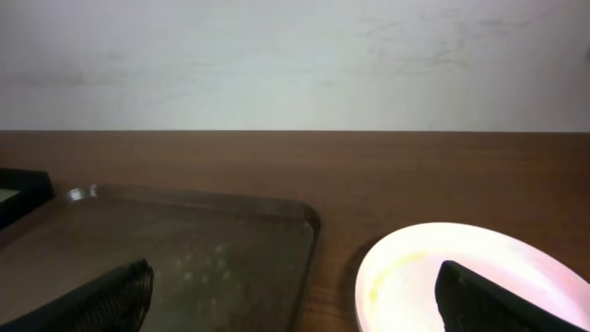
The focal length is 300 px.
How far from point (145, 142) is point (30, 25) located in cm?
36.0

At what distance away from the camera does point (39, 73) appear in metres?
0.709

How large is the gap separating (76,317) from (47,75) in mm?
874

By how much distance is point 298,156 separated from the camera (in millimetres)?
538

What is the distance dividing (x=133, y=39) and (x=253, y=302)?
0.597 metres

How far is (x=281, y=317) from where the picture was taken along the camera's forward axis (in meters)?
0.264

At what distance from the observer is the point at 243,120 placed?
2.171 feet

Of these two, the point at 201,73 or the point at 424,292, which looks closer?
the point at 424,292

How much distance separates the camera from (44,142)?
0.714 meters

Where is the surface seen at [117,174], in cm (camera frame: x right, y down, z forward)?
(-31.4, 1.8, 53.4)

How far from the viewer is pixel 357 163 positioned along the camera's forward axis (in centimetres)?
50.0

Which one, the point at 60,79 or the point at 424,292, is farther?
the point at 60,79

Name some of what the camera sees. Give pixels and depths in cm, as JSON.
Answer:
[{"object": "top plate", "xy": [410, 281], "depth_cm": 28.4}]

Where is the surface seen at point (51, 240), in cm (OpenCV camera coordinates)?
(-31.4, 9.8, 38.5)

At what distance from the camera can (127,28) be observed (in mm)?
612

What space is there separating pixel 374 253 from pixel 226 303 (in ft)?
0.490

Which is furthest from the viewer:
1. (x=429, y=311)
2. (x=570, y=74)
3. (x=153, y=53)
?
(x=153, y=53)

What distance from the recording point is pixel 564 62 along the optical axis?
487 millimetres
